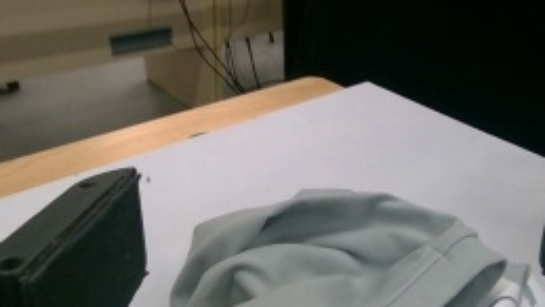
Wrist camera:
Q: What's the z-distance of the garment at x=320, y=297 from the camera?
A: 18.7cm
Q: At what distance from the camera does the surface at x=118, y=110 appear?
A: 181.4cm
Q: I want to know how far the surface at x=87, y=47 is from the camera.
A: 136.6cm
